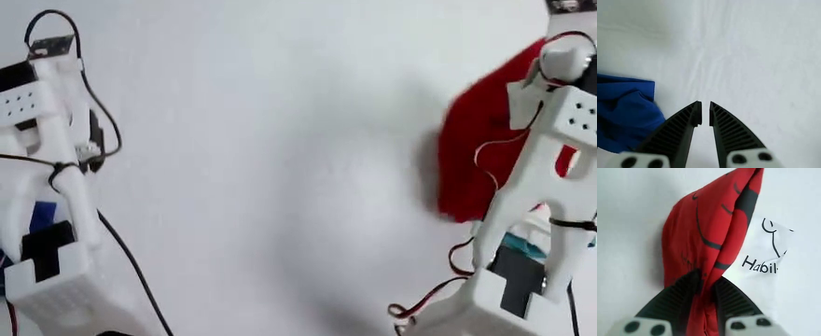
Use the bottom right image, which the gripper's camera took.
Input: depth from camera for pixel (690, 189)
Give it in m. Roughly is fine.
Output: about 0.26 metres
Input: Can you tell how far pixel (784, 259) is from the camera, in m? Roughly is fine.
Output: about 0.29 metres
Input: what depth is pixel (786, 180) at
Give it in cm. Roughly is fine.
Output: about 28 centimetres
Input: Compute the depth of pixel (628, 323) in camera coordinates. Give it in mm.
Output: about 73 millimetres
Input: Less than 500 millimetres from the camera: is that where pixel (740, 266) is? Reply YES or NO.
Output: YES
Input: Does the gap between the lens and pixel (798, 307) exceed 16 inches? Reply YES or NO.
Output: NO
